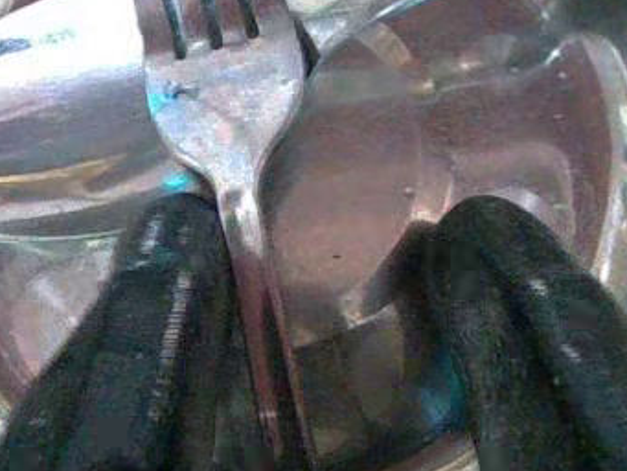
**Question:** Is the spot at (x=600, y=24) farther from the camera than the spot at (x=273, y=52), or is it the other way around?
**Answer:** the spot at (x=600, y=24)

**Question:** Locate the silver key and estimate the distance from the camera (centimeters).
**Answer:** no silver key in this image

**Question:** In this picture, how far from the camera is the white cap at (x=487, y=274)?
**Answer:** not in the image

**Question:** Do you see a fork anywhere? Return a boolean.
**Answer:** true

